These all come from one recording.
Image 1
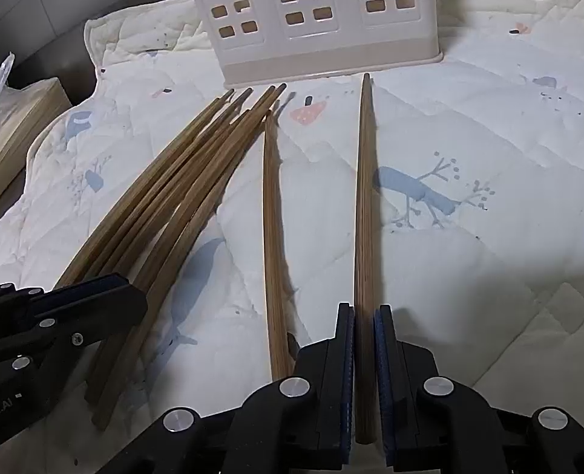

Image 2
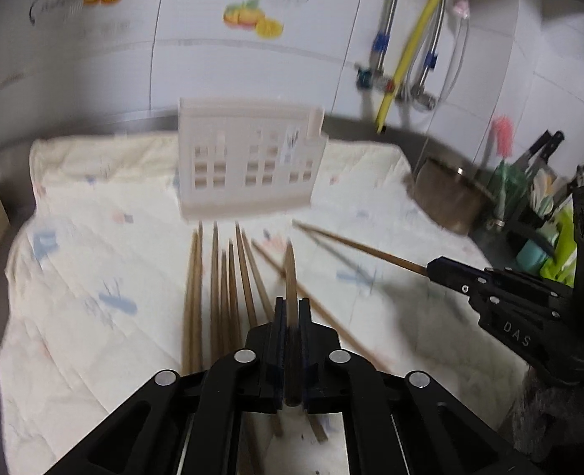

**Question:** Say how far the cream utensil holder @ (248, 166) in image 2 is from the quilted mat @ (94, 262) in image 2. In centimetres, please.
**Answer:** It's about 21.1 cm.

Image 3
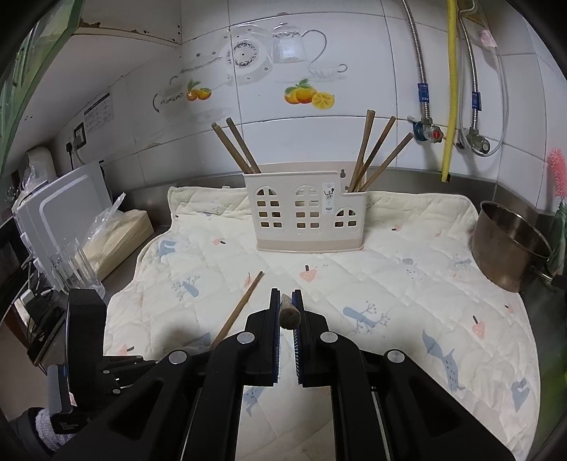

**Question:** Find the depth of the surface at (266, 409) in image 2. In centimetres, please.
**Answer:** About 6.6 cm from the camera.

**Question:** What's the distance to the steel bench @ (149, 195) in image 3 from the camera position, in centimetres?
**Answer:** Roughly 51.6 cm.

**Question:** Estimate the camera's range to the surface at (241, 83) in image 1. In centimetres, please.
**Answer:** Its depth is about 30.5 cm.

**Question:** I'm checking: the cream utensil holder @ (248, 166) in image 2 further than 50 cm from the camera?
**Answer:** no

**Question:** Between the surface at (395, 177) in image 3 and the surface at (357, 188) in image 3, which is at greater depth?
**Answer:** The surface at (395, 177) in image 3.

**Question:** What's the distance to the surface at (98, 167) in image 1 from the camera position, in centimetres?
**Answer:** Maybe 29.3 cm.

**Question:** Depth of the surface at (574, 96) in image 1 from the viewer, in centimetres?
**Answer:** Around 18.2 cm.

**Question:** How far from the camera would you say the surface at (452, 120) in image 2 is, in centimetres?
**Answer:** Roughly 51.0 cm from the viewpoint.

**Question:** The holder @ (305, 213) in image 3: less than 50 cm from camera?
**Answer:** yes

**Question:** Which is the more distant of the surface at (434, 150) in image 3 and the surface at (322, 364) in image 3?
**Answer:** Probably the surface at (434, 150) in image 3.

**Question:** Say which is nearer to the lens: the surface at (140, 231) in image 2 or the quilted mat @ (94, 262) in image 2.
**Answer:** The quilted mat @ (94, 262) in image 2 is closer to the camera.

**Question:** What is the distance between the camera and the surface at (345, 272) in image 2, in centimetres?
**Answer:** Around 29.0 cm.

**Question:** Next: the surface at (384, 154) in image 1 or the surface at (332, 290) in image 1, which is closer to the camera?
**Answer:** The surface at (332, 290) in image 1 is closer.

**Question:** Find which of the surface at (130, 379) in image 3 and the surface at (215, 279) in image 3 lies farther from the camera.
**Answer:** The surface at (215, 279) in image 3, by depth.

